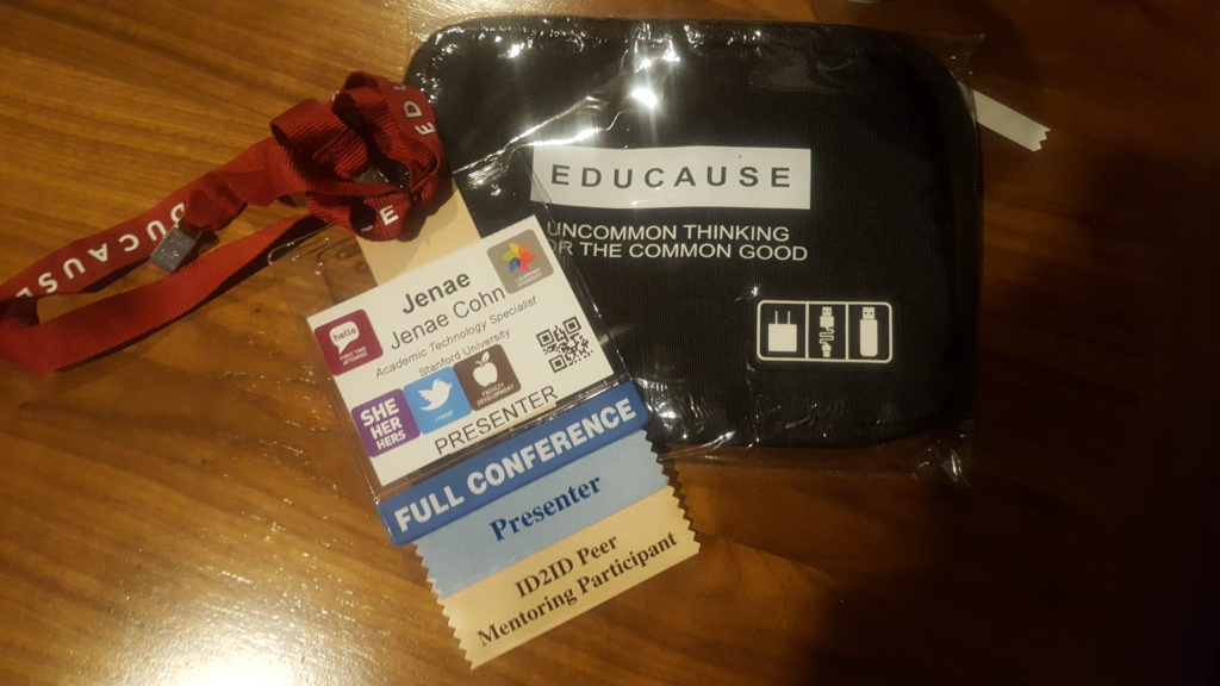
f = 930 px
the blue full conference ribbon at (x=511, y=463) length estimate (cm) = 10
distance camera to the blue full conference ribbon at (x=511, y=463) (cm) = 33
